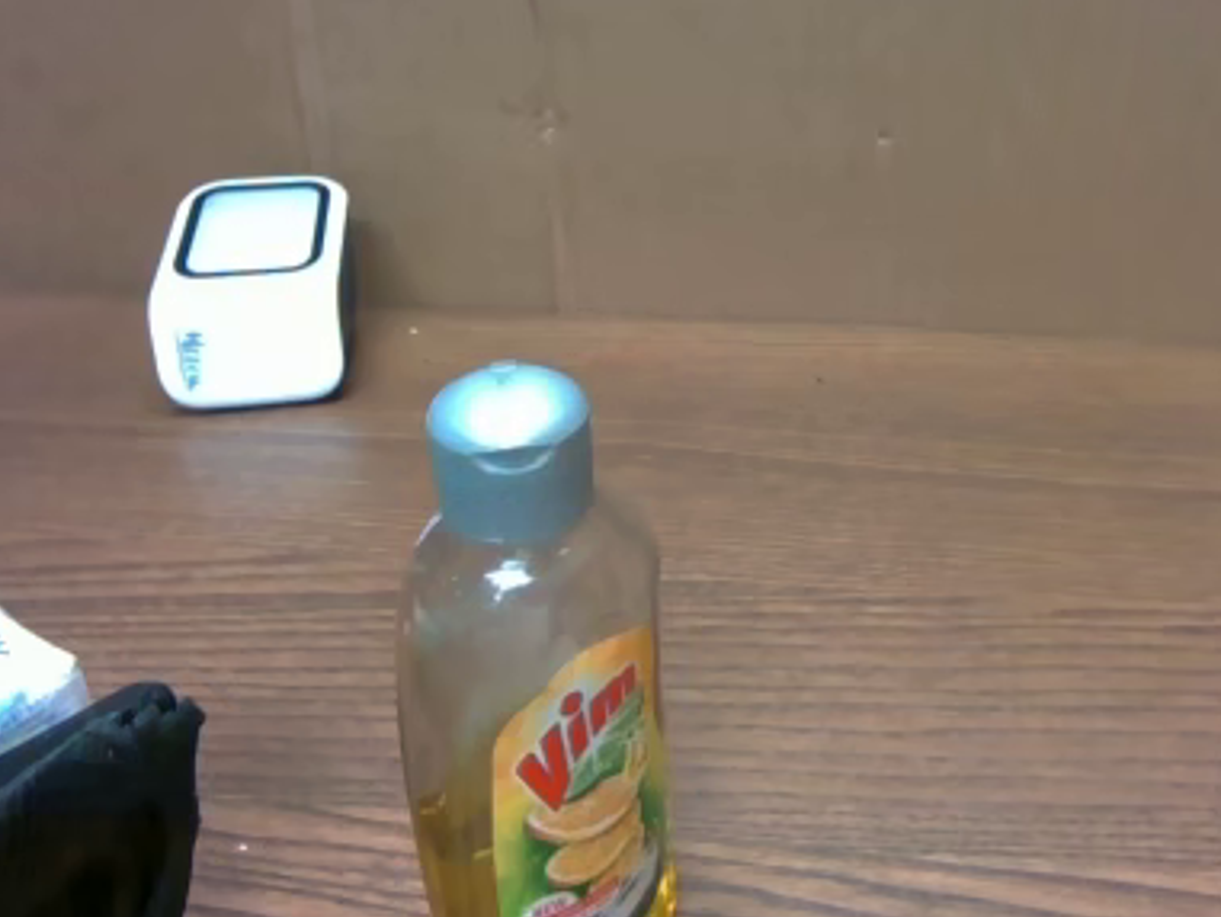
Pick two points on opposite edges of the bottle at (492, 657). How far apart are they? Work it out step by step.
Actual span ≈ 5.3 cm
Edge pixels: (399, 663), (654, 647)
Apparent span = √((654 − 399)² + (663 − 647)²) = 256 px
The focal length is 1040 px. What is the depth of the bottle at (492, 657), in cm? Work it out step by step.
Depth = focal length × actual span ÷ apparent span = 1040 × 5.3 ÷ 256 = 21.5 cm
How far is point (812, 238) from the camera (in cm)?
60.9
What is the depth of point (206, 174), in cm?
63.7
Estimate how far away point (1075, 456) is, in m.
0.492
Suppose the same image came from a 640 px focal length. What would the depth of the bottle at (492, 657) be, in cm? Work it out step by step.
Depth = focal length × actual span ÷ apparent span = 640 × 5.3 ÷ 256 = 13.2 cm
